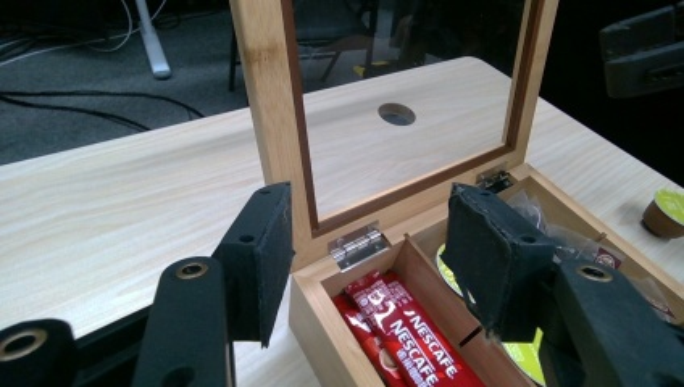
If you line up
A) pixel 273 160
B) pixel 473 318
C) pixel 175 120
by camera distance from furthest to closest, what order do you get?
1. pixel 175 120
2. pixel 473 318
3. pixel 273 160

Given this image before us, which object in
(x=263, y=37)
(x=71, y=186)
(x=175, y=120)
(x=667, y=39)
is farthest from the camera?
(x=175, y=120)

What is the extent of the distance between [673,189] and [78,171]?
2.178 ft

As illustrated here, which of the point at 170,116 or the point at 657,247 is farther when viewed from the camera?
the point at 170,116

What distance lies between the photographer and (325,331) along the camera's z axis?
18.4 cm

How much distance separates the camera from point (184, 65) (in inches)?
63.58

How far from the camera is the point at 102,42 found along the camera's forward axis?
164.0cm

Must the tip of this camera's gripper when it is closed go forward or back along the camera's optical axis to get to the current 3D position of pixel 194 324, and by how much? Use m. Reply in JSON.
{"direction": "back", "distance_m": 0.059}

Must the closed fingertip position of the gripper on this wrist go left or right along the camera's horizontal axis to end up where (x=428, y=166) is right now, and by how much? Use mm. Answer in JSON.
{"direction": "right", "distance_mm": 52}

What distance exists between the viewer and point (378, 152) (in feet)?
0.713

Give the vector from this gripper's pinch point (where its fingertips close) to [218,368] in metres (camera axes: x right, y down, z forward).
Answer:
(-0.026, 0.016, -0.066)

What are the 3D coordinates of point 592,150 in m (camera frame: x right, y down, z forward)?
(0.333, -0.057, 0.461)

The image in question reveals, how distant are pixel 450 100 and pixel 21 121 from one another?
61.76 inches

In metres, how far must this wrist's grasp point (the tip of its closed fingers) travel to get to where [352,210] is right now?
0.104

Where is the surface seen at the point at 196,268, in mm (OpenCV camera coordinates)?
(-29, 15, 68)

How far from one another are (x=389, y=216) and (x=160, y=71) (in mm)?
1603

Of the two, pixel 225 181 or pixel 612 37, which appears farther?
pixel 225 181

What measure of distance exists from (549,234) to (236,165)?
29.1 cm

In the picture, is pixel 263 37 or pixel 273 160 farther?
pixel 273 160

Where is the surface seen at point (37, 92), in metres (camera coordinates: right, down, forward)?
(-1.172, -0.389, 1.338)

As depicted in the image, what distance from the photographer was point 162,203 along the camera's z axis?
12.33 inches

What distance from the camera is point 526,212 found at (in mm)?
261

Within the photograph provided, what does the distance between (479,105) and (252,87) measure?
0.582 ft

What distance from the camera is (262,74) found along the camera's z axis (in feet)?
0.488

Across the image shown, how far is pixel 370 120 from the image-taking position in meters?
0.205

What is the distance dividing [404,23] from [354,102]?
52 mm

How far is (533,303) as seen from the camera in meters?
0.074
